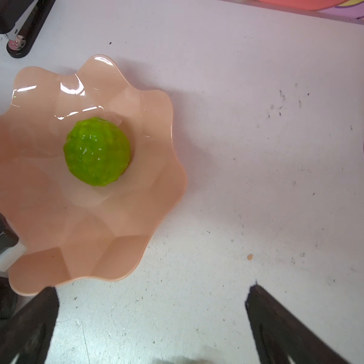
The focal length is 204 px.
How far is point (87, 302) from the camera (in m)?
0.24
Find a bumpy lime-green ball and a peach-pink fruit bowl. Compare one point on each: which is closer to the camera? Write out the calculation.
Bumpy lime-green ball: pixel (97, 151), depth ≈ 21.3 cm
Peach-pink fruit bowl: pixel (94, 233), depth ≈ 24.5 cm
Depths: 21.3 < 24.5
Closer: bumpy lime-green ball
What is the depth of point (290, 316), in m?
0.07
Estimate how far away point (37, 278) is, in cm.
19.6
